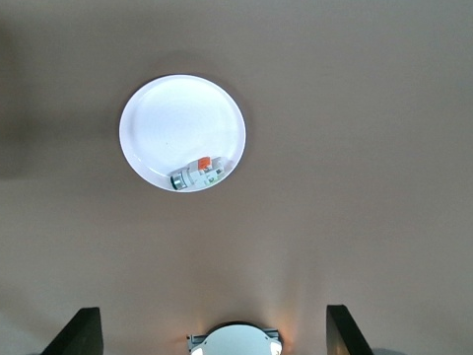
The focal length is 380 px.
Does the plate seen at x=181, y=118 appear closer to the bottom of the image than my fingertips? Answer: no
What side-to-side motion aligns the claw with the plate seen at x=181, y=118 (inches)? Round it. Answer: 3 inches to the left
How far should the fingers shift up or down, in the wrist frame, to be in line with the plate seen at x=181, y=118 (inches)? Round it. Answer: 4 inches up
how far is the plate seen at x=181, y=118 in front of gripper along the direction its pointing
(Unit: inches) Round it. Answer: 16 inches
